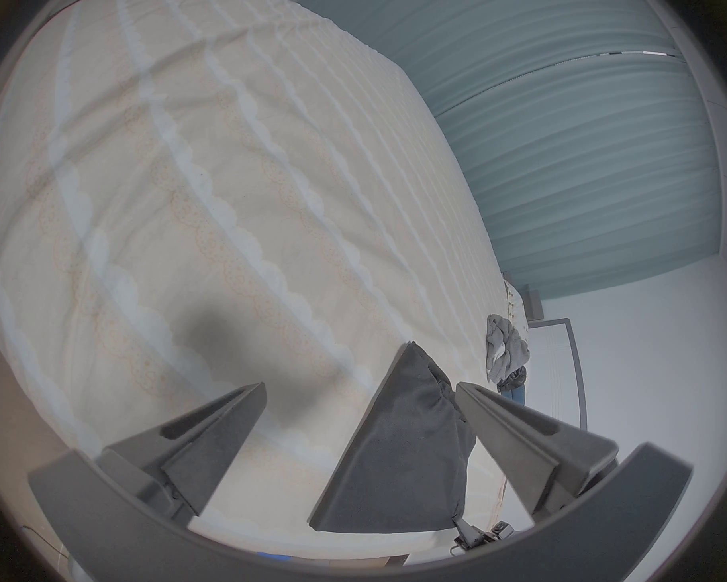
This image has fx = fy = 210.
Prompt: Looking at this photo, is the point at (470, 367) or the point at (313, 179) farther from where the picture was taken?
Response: point at (470, 367)

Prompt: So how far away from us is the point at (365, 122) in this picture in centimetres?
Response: 28.0

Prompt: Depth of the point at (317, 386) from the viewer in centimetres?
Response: 14.7

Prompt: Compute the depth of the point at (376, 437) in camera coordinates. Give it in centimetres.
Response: 16.1

